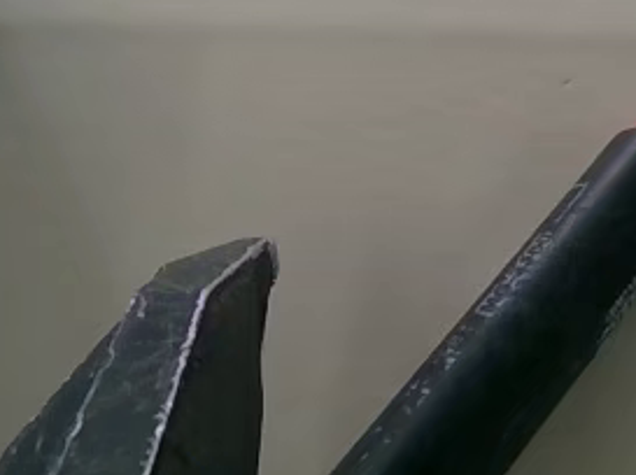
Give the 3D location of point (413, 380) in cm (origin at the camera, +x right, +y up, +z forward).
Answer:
(1.4, -2.0, 13.1)

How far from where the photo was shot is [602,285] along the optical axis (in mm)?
133

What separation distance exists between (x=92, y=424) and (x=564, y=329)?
8.1cm

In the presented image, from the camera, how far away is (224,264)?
8.8cm

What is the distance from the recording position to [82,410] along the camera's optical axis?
6.8 centimetres

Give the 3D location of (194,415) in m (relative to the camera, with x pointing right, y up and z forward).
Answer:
(-0.009, -0.013, 0.071)

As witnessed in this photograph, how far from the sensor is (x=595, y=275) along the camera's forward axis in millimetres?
133

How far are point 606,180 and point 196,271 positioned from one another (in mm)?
80

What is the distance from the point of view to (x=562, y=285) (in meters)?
0.13

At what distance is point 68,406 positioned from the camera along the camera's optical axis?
0.226 feet

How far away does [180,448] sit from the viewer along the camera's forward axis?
6.8 cm

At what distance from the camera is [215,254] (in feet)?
0.30

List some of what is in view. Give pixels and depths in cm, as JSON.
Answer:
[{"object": "red marker", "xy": [476, 385], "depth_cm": 12.7}]
